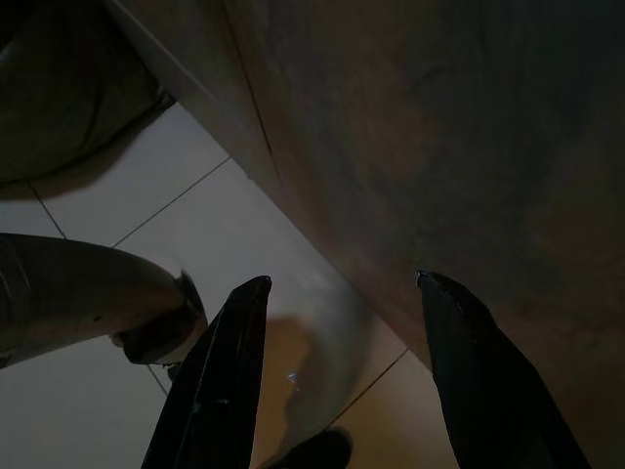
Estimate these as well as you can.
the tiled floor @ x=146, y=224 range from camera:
33.3 inches
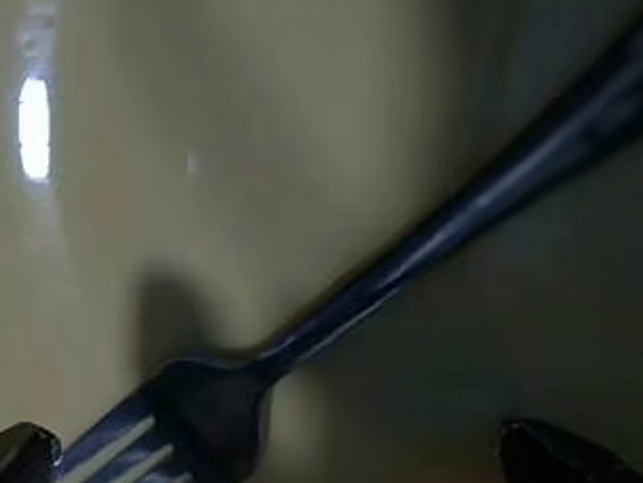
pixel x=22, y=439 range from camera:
3.6 inches
